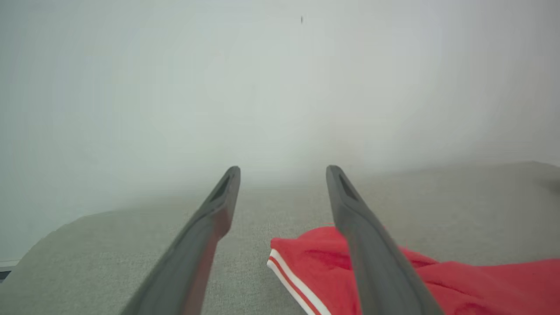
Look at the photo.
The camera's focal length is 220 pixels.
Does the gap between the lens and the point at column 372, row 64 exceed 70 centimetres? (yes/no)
no
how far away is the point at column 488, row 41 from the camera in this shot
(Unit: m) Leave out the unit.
0.396
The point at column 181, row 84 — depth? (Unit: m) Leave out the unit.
0.353
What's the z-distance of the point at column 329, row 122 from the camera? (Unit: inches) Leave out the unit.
16.9
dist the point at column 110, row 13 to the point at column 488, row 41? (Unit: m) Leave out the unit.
0.661
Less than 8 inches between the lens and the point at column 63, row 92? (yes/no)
no
